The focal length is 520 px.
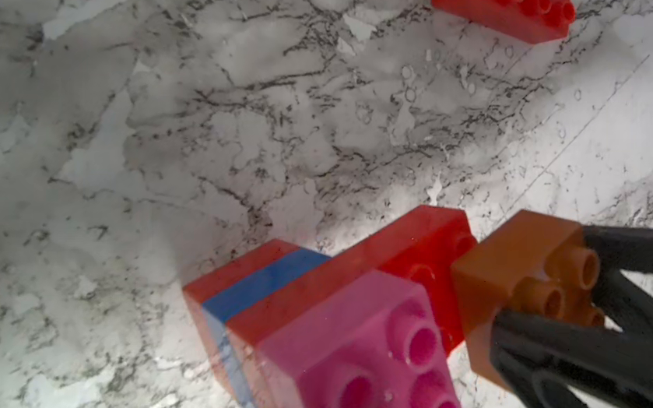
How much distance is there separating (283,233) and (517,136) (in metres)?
0.11

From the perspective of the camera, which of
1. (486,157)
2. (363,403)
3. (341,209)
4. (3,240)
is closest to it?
(363,403)

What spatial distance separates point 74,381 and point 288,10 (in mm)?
110

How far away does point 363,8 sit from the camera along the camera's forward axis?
0.17 m

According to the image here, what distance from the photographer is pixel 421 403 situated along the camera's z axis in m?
0.10

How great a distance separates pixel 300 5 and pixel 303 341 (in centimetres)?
10.4

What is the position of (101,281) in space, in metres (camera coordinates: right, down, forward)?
(-0.056, 0.018, 0.145)

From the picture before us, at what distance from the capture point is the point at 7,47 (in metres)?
0.13

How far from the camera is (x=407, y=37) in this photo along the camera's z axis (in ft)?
0.60

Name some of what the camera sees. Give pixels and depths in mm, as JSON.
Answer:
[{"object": "pink brick", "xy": [362, 374], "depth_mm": 92}]

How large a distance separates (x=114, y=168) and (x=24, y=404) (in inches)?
2.19

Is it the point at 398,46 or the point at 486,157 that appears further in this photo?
the point at 486,157

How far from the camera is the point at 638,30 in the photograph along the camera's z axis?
25.4cm

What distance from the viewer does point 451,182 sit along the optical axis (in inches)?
7.85

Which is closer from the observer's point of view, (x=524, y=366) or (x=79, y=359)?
(x=524, y=366)

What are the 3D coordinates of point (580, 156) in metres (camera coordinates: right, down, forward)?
(0.124, -0.021, 0.238)

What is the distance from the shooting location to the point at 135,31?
0.465ft

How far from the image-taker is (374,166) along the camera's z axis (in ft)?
0.59
